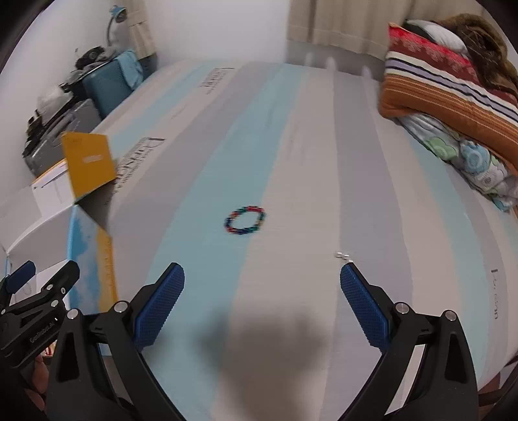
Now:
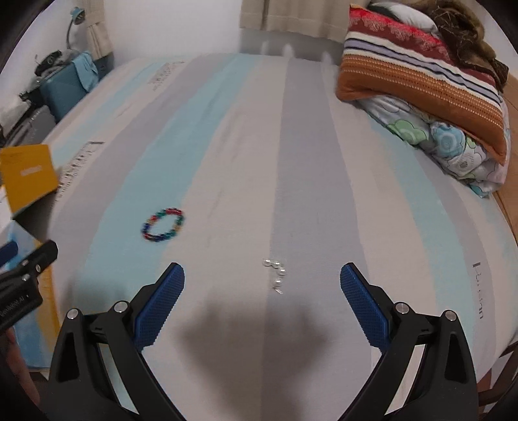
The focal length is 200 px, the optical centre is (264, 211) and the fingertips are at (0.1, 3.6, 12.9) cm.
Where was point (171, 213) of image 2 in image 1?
[252, 210]
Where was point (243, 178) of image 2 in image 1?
[311, 184]
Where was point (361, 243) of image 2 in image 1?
[405, 245]
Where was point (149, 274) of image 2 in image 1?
[235, 263]
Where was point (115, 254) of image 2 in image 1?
[196, 245]
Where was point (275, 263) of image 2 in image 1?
[344, 255]
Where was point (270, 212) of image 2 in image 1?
[336, 214]
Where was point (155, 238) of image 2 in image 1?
[239, 231]
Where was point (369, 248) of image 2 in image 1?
[412, 251]
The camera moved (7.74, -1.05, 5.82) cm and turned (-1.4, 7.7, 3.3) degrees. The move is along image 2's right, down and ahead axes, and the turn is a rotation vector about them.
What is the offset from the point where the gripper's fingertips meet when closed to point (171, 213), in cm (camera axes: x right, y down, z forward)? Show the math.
Same point in image 1: (252, 210)
Lens distortion: too large to triangulate
Estimated depth ≈ 29.2 cm
Right of the camera ≈ -14.6 cm
Down from the camera ≈ 0.3 cm
Offset = (right, down, depth) - fingertips = (-14.6, 0.3, 29.2) - (0.1, 3.6, 12.9) = (-14.7, -3.3, 16.3) cm
If I closed now, would that point be between the fingertips? no
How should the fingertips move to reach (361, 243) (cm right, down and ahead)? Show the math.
Same point in image 1: (405, 245)
Lens distortion: too large to triangulate
Estimated depth ≈ 29.0 cm
Right of the camera ≈ 15.5 cm
Down from the camera ≈ 5.1 cm
Offset = (right, down, depth) - fingertips = (15.5, 5.1, 29.0) - (0.1, 3.6, 12.9) = (15.4, 1.5, 16.1) cm
If I closed now, would that point be between the fingertips? no
